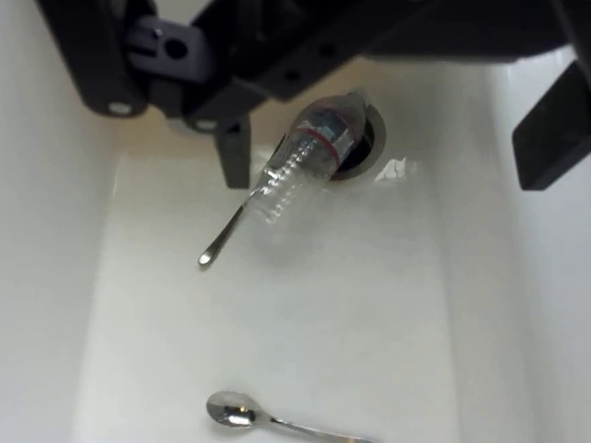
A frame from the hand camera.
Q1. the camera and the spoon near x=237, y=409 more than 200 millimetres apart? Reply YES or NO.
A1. YES

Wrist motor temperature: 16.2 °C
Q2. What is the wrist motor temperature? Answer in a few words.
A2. 16.2 °C

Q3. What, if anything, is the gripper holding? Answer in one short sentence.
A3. The gripper is not holding anything.

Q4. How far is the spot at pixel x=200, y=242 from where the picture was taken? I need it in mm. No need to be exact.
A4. 308 millimetres

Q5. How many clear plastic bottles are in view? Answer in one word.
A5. One

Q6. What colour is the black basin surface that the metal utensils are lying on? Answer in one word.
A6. White

